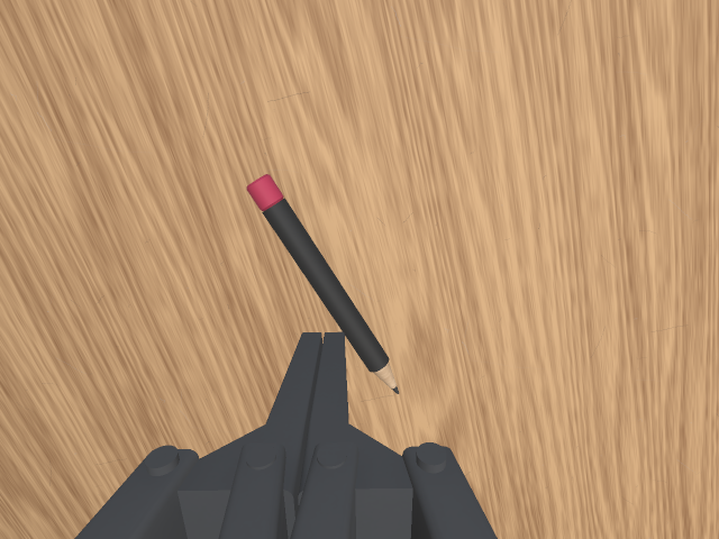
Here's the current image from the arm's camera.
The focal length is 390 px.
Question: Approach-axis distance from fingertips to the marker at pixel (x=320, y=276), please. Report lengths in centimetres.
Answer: Moving straight along its axis, the tool tip reaches the level of the marker at pixel (x=320, y=276) after 8.1cm.

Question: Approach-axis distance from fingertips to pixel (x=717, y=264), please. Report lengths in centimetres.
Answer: Moving straight along its axis, the tool tip reaches the level of pixel (x=717, y=264) after 9.6cm.

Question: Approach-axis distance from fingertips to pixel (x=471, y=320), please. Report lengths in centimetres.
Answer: Moving straight along its axis, the tool tip reaches the level of pixel (x=471, y=320) after 9.3cm.

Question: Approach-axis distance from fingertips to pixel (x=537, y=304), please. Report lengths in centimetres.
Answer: Moving straight along its axis, the tool tip reaches the level of pixel (x=537, y=304) after 9.4cm.

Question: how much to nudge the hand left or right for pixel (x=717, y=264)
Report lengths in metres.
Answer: With respect to the gripper tips, the lateral displacement of pixel (x=717, y=264) is 0.189m to the right.

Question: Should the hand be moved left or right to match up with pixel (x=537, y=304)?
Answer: Compared with the jaws, pixel (x=537, y=304) is off to the right.

